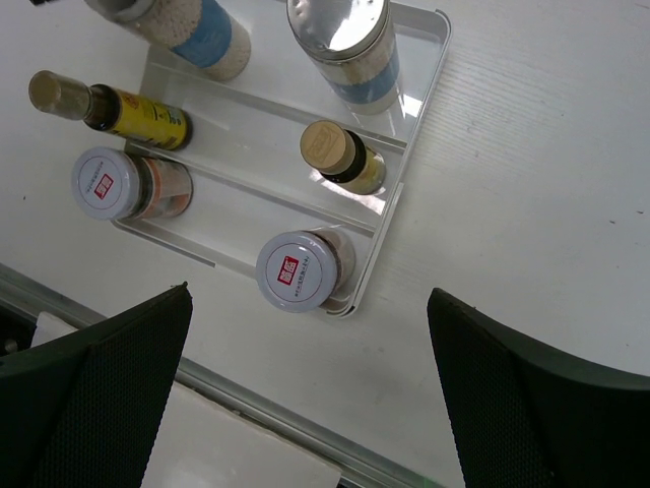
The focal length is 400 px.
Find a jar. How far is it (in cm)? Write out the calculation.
Position in the image: (116, 183)
Opposite edges: (71, 183), (191, 183)
Span in pixels = 191 - 71 = 120 px
Actual span ≈ 10.7 cm
Distance = focal length × actual span / span in pixels = 400 × 10.7 / 120 = 35.7 cm
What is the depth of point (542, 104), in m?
0.340
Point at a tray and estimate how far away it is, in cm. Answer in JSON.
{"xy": [258, 192], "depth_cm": 40.3}
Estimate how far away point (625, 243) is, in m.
0.338
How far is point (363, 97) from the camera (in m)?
0.307
